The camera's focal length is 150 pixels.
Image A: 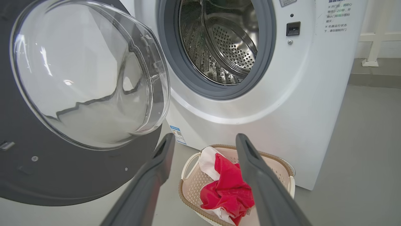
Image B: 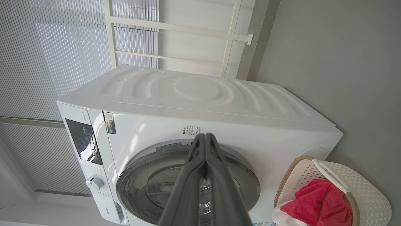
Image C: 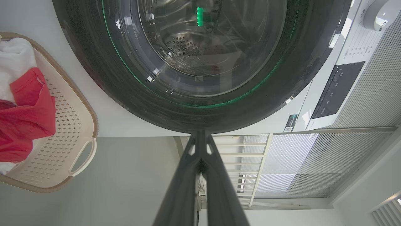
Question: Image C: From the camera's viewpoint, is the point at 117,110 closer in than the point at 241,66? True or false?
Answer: false

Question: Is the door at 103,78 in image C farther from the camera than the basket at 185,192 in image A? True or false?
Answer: false

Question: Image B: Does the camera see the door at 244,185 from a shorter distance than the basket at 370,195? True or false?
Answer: false

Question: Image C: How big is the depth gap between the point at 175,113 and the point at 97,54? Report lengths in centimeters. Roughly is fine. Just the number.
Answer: 9

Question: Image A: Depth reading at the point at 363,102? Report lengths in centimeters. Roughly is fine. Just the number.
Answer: 77

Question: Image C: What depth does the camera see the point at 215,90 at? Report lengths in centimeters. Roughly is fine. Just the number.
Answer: 38

